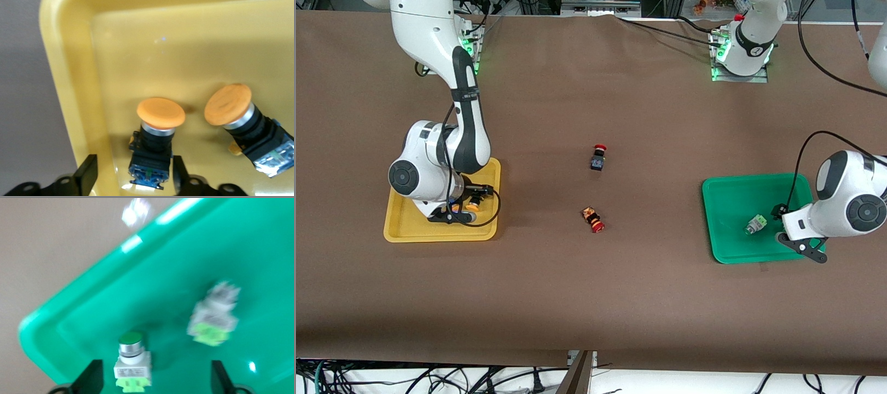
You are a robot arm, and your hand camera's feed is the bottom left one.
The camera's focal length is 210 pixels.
1. How far away is the green tray at (79, 302) from the hand's fingertips (m)?
About 0.109 metres
